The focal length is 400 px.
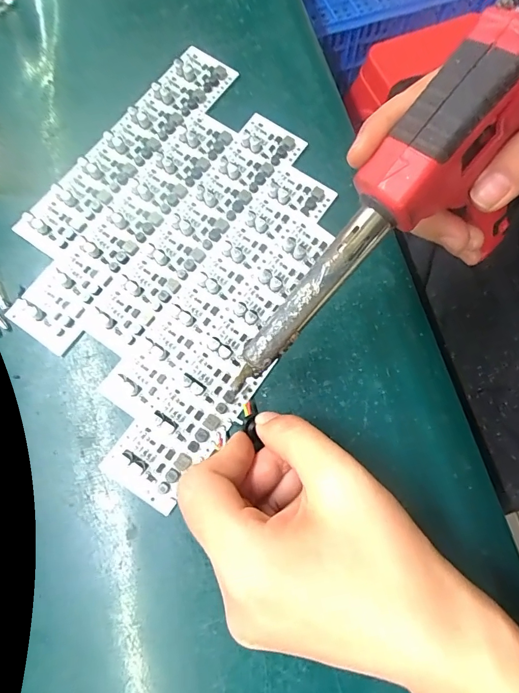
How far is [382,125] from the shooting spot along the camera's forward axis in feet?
0.521

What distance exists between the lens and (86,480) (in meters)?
0.208

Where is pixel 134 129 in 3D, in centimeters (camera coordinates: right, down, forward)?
(-8.1, -14.1, 26.2)

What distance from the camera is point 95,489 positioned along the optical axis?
0.206 meters

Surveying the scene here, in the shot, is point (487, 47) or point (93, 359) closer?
point (487, 47)

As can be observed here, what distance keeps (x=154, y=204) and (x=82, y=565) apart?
20.0cm

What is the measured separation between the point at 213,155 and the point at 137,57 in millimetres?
117

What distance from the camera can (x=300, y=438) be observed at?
0.546 feet

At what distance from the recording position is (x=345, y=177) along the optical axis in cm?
25.2

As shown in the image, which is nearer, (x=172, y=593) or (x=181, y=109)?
(x=172, y=593)

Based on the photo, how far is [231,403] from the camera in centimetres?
21.3

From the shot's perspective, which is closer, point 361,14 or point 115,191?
point 115,191

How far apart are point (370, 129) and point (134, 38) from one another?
0.772 ft

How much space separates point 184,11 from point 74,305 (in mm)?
239

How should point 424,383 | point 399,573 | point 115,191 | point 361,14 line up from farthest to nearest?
1. point 361,14
2. point 115,191
3. point 424,383
4. point 399,573

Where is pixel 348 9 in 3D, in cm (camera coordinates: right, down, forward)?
(17.2, -65.3, 77.2)

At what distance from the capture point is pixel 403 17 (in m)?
0.805

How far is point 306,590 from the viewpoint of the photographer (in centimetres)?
12.9

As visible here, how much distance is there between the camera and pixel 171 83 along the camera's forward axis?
0.889 ft

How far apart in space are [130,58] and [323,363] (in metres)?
0.266

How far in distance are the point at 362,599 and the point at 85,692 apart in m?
0.145

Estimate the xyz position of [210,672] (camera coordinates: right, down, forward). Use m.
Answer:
(-0.022, 0.147, 0.183)

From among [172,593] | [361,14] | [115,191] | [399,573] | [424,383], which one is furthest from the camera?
[361,14]
